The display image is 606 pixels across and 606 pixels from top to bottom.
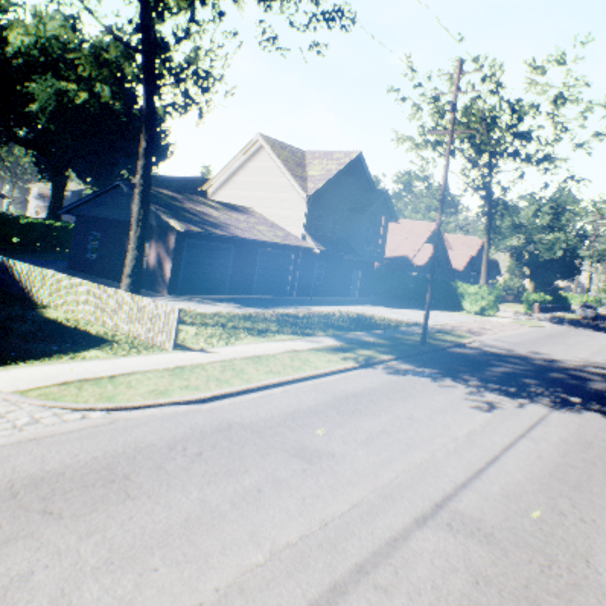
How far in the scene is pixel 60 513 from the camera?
632cm

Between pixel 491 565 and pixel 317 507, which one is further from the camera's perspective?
pixel 317 507

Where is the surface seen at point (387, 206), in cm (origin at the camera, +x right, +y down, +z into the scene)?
(700, -803, 3882)

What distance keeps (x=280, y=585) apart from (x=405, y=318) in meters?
24.8

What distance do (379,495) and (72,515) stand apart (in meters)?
3.99

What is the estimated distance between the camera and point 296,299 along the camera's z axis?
3218 centimetres

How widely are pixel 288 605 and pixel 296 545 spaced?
0.95 metres

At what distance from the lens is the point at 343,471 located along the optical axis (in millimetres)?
8223

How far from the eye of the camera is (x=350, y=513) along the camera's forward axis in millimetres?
6971

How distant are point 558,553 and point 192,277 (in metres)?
22.8

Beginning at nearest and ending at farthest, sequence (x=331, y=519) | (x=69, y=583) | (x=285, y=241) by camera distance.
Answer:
1. (x=69, y=583)
2. (x=331, y=519)
3. (x=285, y=241)

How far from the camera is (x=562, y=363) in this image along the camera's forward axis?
2090 centimetres

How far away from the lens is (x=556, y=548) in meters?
6.68

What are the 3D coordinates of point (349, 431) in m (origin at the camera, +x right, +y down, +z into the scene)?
(0.95, 2.44, 9.96)

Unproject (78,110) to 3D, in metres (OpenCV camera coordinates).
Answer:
(-23.13, -20.14, 50.22)

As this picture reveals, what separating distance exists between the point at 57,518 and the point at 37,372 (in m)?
5.60

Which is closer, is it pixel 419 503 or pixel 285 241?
pixel 419 503

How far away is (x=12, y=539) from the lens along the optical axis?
5785 millimetres

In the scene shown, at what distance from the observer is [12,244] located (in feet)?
136

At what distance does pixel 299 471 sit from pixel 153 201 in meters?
21.6

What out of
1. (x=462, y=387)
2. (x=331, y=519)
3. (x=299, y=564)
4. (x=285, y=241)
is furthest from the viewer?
(x=285, y=241)

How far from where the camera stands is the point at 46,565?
545 cm

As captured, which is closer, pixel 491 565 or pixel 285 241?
pixel 491 565
